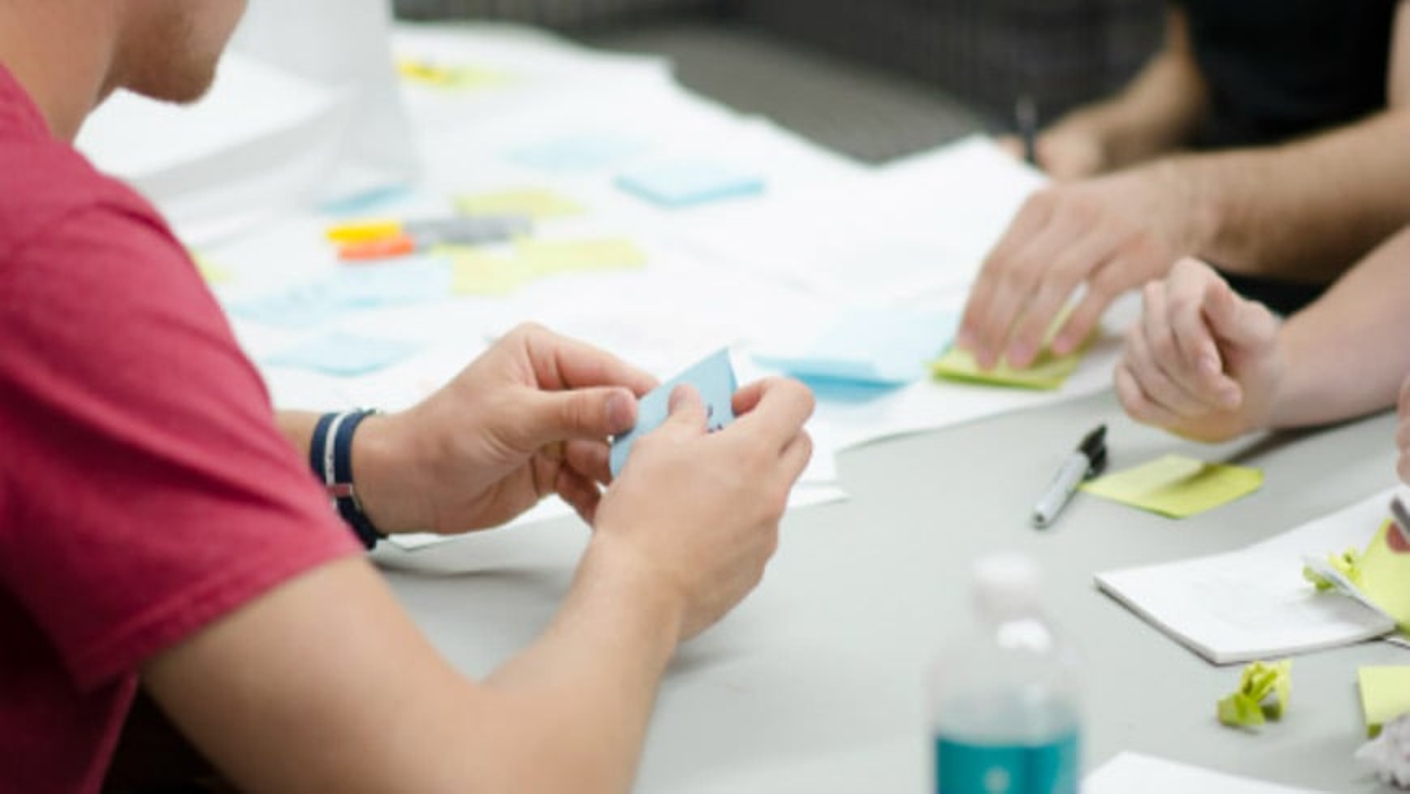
The estimated length of the black beaded bracelet at (x=341, y=469) is 0.07 m.
Between the stack of paper at (x=1256, y=595) and the blue sticky note at (x=869, y=347), the one lying at greater depth is the blue sticky note.
Physically, the blue sticky note at (x=869, y=347) is about 0.11 m in length.
